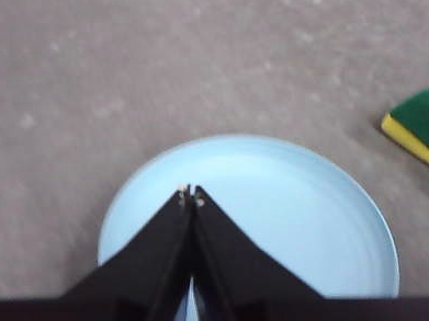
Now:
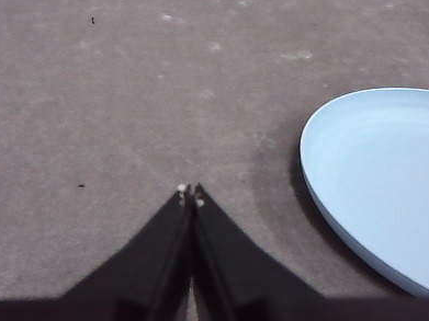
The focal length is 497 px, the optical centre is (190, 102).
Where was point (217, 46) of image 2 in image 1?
[30, 118]
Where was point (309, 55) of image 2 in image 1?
[121, 104]
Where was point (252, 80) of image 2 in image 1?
[66, 156]
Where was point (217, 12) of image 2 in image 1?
[28, 69]
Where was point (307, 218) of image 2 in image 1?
hidden
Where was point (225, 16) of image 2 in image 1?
[36, 73]
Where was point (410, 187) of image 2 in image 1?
hidden
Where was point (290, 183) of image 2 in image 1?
hidden
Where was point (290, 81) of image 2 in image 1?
[102, 146]
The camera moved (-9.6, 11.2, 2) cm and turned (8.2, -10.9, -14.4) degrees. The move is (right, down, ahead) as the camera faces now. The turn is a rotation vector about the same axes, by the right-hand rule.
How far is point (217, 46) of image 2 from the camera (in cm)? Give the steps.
Match in image 1: (30, 118)
Lens distortion: small
Without the rotation = (30, 118) rotated by (-8.2, 10.9, 14.4) degrees = (120, 160)
Shift in y = 160 - 46 = 114 px
Pixels from centre = 160 - 102 = 58 px
Depth = (focal length * move down - pixels from centre * move ahead) / shift = (497 * 11.2 - 58 * 2) / 114 = (5566.4 - 116) / 114 = 5450.4 / 114 = 47.8 cm
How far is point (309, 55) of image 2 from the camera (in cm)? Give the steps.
Match in image 1: (121, 104)
Lens distortion: small
Without the rotation = (121, 104) rotated by (-8.2, 10.9, 14.4) degrees = (208, 169)
Shift in y = 169 - 55 = 114 px
Pixels from centre = 169 - 102 = 67 px
Depth = (focal length * move down - pixels from centre * move ahead) / shift = (497 * 11.2 - 67 * 2) / 114 = (5566.4 - 134) / 114 = 5432.4 / 114 = 47.7 cm
